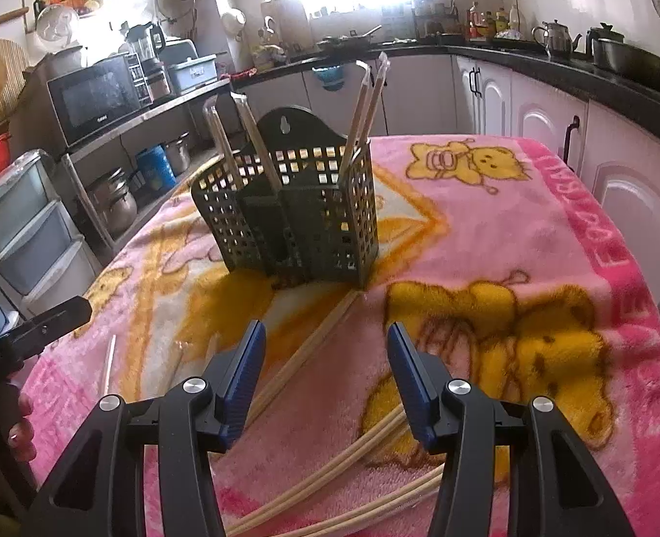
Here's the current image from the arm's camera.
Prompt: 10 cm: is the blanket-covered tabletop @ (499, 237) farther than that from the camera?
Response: yes

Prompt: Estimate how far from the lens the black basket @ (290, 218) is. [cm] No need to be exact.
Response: 26

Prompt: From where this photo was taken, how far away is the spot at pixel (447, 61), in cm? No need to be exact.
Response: 119

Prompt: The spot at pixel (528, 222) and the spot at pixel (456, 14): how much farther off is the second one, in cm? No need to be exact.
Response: 96

